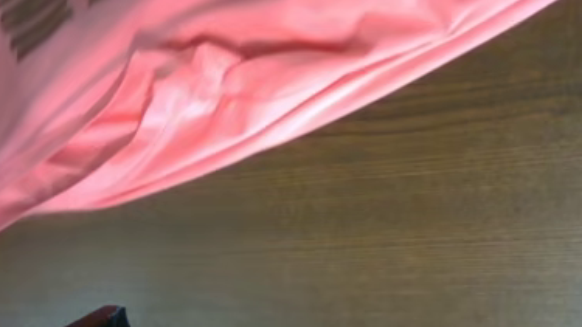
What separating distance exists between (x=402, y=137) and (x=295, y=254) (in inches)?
4.30

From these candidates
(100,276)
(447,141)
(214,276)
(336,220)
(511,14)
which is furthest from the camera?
(100,276)

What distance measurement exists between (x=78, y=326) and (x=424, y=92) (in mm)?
254

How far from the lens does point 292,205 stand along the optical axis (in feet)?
1.128

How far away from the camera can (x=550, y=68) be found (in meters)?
0.272

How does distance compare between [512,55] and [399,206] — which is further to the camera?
[399,206]

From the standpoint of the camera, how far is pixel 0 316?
0.456 metres

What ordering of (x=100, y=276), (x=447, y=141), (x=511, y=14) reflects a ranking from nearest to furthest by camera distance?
(x=511, y=14) → (x=447, y=141) → (x=100, y=276)

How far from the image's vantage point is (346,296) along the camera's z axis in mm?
337

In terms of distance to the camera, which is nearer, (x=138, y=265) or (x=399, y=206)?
(x=399, y=206)

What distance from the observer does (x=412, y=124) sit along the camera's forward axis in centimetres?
30.7

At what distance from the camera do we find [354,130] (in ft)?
1.054

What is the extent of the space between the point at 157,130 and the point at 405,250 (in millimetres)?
182

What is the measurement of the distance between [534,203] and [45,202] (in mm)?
349

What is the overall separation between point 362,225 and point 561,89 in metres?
0.148

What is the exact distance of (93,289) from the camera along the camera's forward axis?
1.364 feet

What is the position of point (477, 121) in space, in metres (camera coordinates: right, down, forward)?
(0.113, -0.025, 0.292)

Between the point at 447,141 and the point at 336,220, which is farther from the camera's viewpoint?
the point at 336,220

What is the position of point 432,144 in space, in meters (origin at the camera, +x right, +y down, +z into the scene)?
(0.088, -0.011, 0.303)

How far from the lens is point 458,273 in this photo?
0.306m

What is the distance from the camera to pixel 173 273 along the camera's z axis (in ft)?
1.269

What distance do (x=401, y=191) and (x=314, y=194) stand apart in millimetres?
58

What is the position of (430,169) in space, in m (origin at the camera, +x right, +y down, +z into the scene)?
(0.087, 0.004, 0.305)
